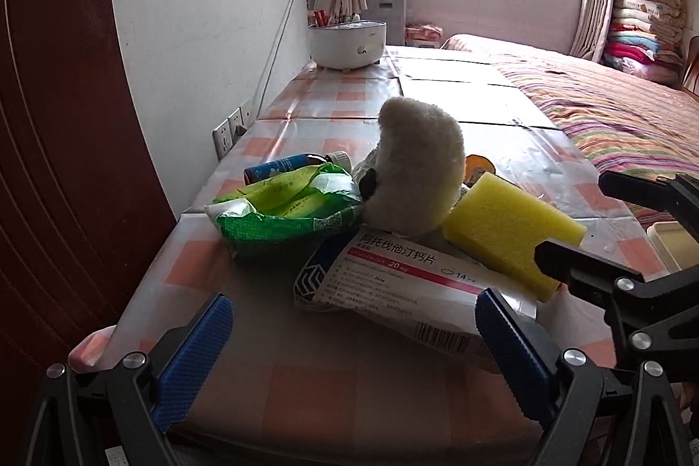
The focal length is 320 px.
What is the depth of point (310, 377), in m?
0.18
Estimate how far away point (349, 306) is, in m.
0.19
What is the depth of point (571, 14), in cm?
207.7
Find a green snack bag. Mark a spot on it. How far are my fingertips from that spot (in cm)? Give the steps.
Where the fingertips would meet: at (353, 287), depth ≈ 13.1 cm
Green snack bag: at (309, 201), depth ≈ 23.9 cm
Ahead = object depth - fingertip depth = 23.9 - 13.1 = 10.8 cm
Right of the fingertips ≈ -3.4 cm
Down from the fingertips ≈ -3.7 cm
Total distance = √(ahead² + right² + down²) = √(10.8² + (-3.4)² + (-3.7)²) = 11.9 cm
